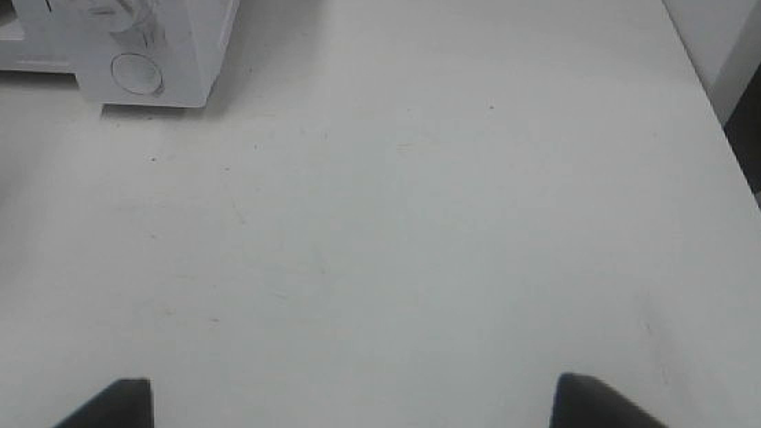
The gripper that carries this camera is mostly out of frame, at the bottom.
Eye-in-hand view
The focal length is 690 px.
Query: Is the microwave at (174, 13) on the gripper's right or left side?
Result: Left
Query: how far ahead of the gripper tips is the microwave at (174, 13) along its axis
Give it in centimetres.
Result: Around 38.5 cm
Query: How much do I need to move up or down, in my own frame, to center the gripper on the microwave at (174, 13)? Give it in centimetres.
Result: Up: 5.4 cm
